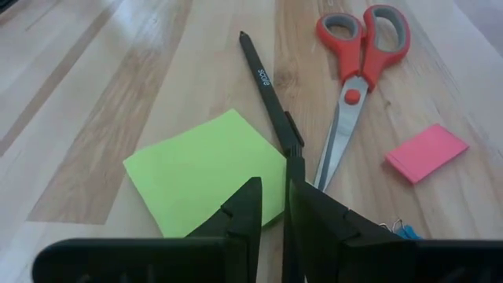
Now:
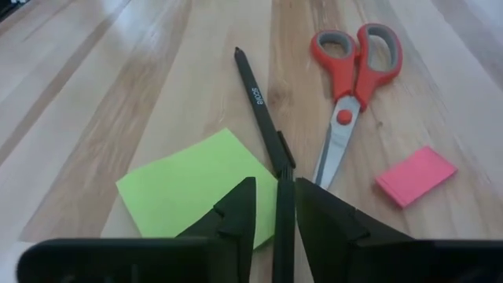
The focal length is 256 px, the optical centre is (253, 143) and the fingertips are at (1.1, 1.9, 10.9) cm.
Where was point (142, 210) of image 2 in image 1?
[151, 187]
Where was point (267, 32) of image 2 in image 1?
[272, 17]
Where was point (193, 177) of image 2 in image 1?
[201, 156]
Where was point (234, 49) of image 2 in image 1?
[239, 33]
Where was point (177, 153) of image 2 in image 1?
[184, 133]
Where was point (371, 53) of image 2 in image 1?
[378, 34]
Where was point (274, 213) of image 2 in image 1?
[283, 191]
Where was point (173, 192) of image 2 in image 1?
[181, 170]
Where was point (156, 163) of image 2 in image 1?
[163, 143]
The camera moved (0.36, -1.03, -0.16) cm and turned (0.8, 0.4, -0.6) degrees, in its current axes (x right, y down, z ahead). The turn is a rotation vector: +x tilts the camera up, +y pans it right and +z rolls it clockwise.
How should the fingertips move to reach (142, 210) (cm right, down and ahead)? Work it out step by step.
Same point in image 1: (151, 187)
Lens distortion: small
Without the rotation = (151, 187) rotated by (-0.8, -0.4, 0.6) degrees = (148, 190)
Shift in y = 190 - 210 = -20 px
Pixels from centre = 190 - 143 = 47 px
Depth = (focal length × move down - pixels from centre × move ahead) / shift = (256 × (-1.03) - 47 × (-0.16)) / (-20) = (-263.68 - (-7.52)) / (-20) = -256.16 / (-20) = 12.8 cm
Right of the camera = (x - centre x) × depth / focal length = (142 - 253) × 12.8 / 256 = -5.6 cm
Down from the camera = (y - centre y) × depth / focal length = (210 - 143) × 12.8 / 256 = 3.4 cm
Offset = (right, down, depth) - fingertips = (-5.6, 3.4, 12.8) - (1.1, 1.9, 10.9) = (-6.7, 1.5, 1.9) cm
Is that point where the fingertips would close? no
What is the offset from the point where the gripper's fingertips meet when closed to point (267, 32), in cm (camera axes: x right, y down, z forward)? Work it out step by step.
Same point in image 1: (272, 17)
Lens distortion: small, but the point shifts too little to triangulate reliably
Depth by eye ≈ 25.4 cm
Right of the camera = (x - centre x) × depth / focal length = (267 - 253) × 25.4 / 256 = 1.4 cm
Down from the camera = (y - centre y) × depth / focal length = (32 - 143) × 25.4 / 256 = -11.0 cm
Offset = (right, down, depth) - fingertips = (1.4, -11.0, 25.4) - (1.1, 1.9, 10.9) = (0.3, -12.9, 14.5) cm
Is that point where the fingertips would close? no
